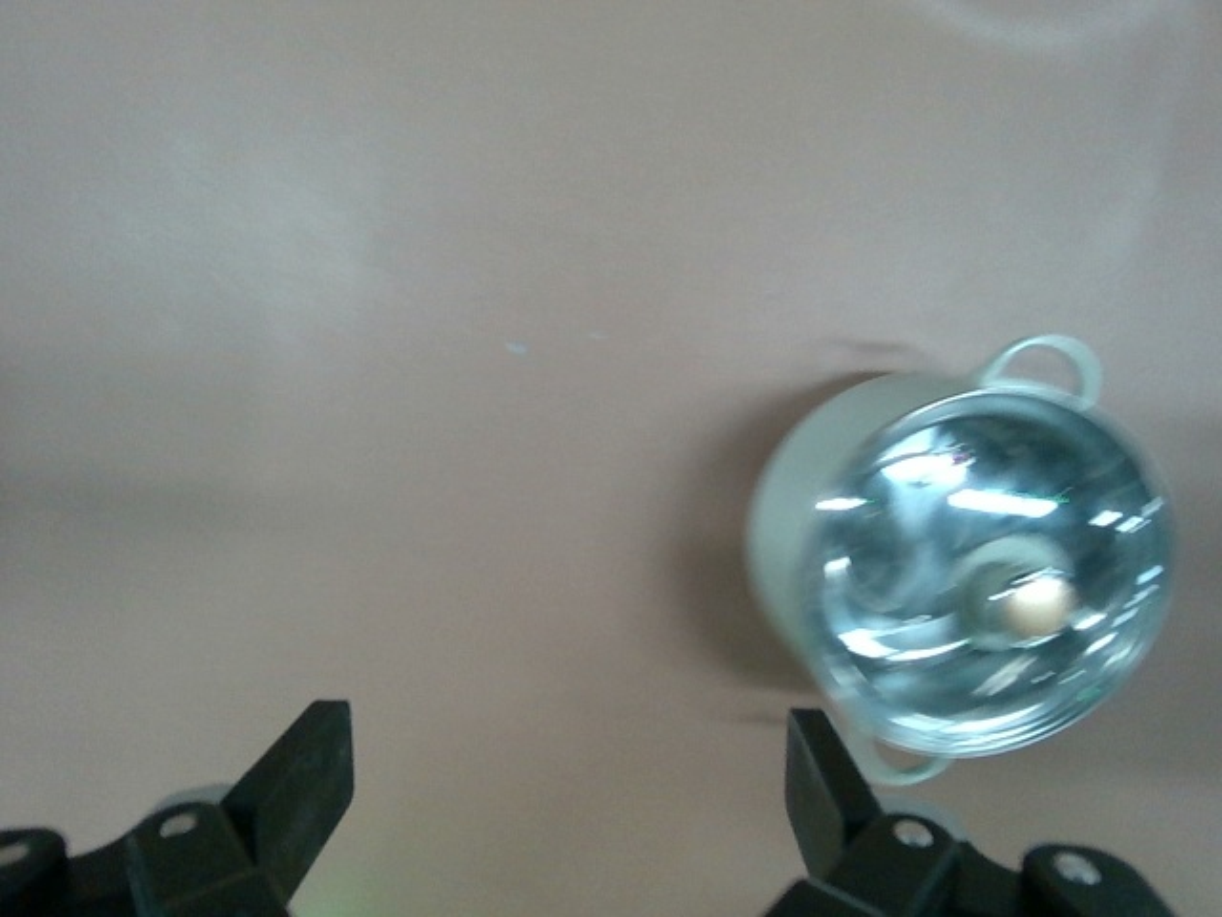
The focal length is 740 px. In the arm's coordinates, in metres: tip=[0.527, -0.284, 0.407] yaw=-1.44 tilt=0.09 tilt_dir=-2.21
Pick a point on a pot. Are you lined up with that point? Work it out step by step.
Pot: pixel (974, 574)
Spot straight below the gripper: (570, 469)
Error right in the image ≈ 0.232 m
Error up in the image ≈ -0.044 m
Image right, in the arm's axes = (cos(yaw), sin(yaw)) = (cos(-1.44), sin(-1.44)) = (0.130, -0.991)
Image up, in the arm's axes = (-sin(yaw), cos(yaw)) = (0.991, 0.130)
Move = error right · image right + error up · image up = 0.232 · (0.130, -0.991) + (-0.044) · (0.991, 0.130) = (-0.013, -0.236) m
New position = tip + move = (0.527, -0.284) + (-0.013, -0.236) = (0.514, -0.520) m
Length of the move = √((-0.013)² + (-0.236)²) = 0.236 m
Lined up (within 0.02 m)? 0.236 ≥ 0.02, so no
